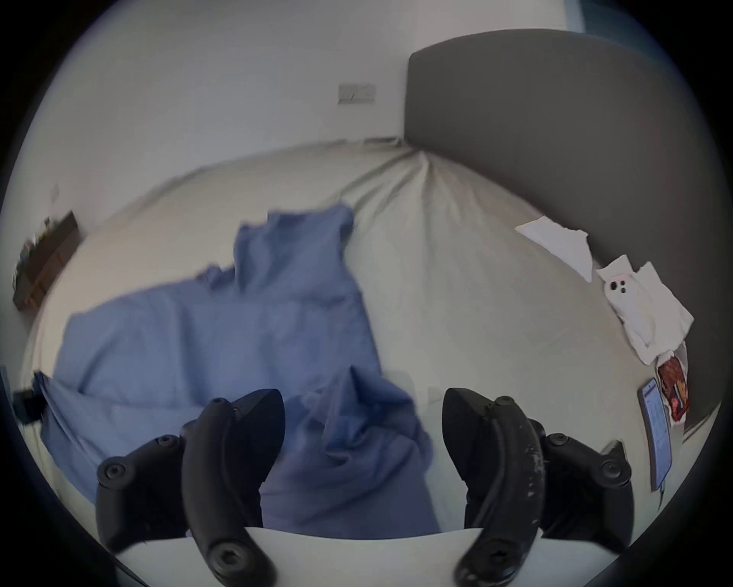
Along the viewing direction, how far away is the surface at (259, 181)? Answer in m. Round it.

Approx. 0.45 meters

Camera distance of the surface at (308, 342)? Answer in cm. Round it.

Approx. 17 centimeters

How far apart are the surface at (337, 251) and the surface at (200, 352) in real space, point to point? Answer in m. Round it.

Approx. 0.18 meters

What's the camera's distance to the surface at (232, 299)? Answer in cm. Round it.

Approx. 20 centimeters

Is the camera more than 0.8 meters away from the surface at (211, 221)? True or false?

False

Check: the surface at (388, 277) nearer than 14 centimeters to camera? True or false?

False

